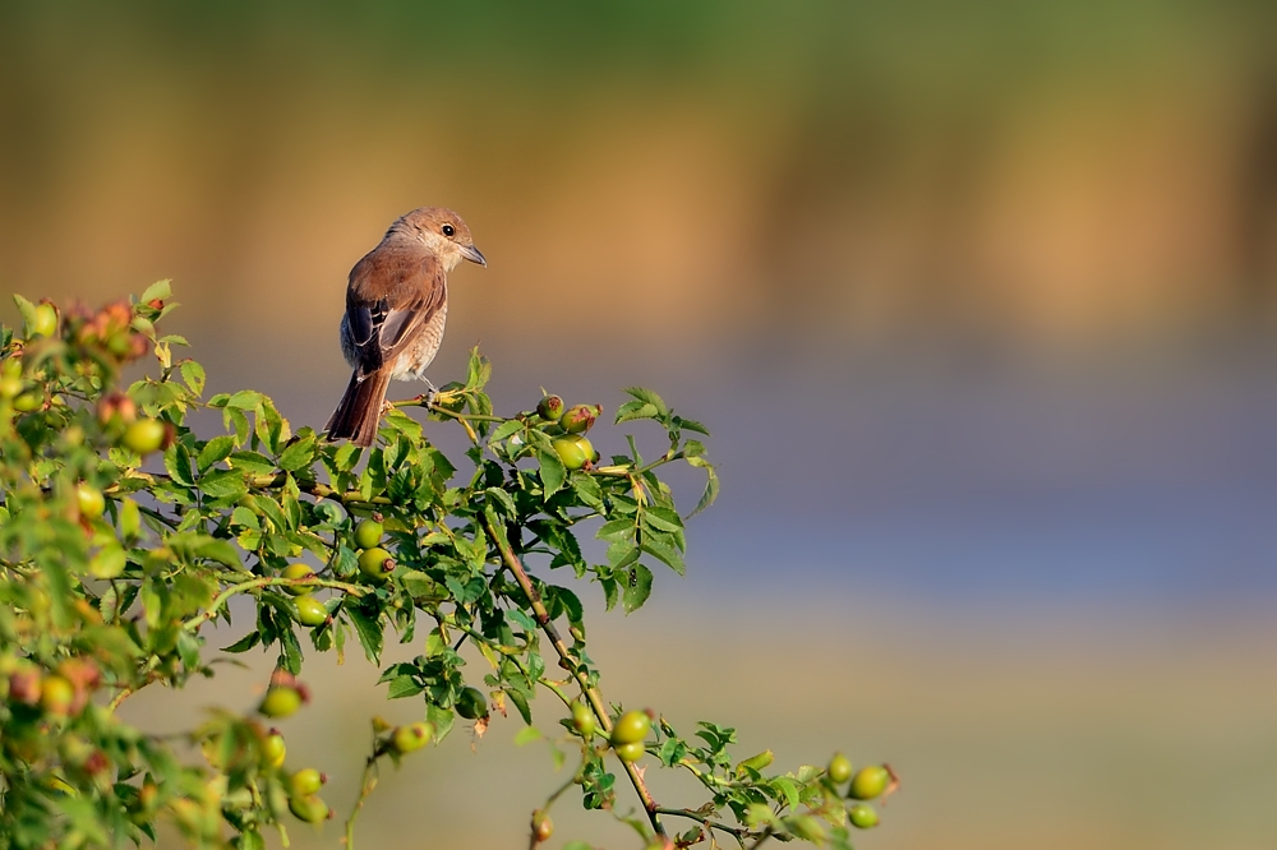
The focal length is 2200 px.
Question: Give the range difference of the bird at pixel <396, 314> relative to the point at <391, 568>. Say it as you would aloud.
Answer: Fifty-two centimetres

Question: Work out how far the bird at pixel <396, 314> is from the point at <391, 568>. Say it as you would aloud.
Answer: Fifty-three centimetres

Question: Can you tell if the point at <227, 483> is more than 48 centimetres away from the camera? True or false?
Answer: True

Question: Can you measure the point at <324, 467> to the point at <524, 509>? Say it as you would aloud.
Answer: Eight centimetres

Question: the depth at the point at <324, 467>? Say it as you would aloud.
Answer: Eighty-eight centimetres

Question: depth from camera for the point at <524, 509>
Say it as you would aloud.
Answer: Eighty-eight centimetres

